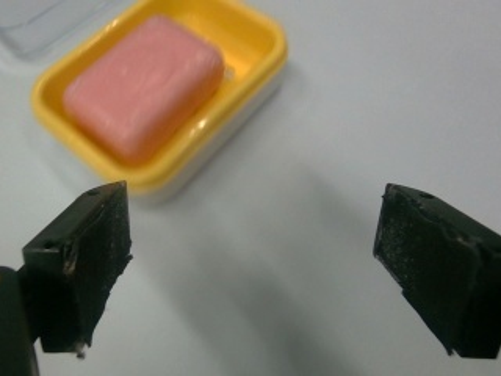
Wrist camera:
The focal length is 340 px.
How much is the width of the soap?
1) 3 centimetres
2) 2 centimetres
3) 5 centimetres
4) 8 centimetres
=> 4
